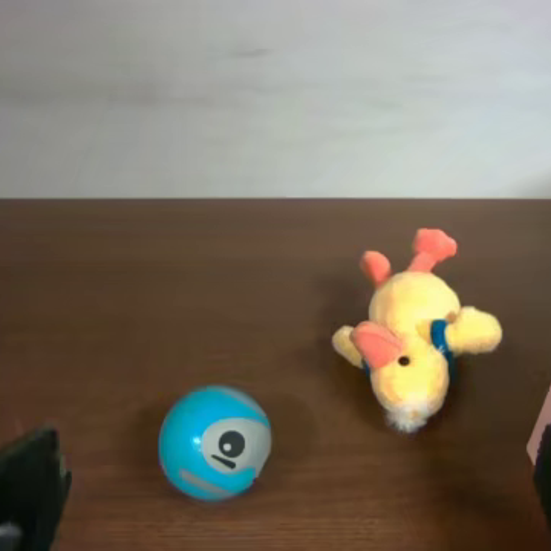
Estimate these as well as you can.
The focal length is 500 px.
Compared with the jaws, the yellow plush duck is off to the right.
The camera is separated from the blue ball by 240 mm.
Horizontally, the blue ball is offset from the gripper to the left.
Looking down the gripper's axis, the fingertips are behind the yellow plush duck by 191 mm.
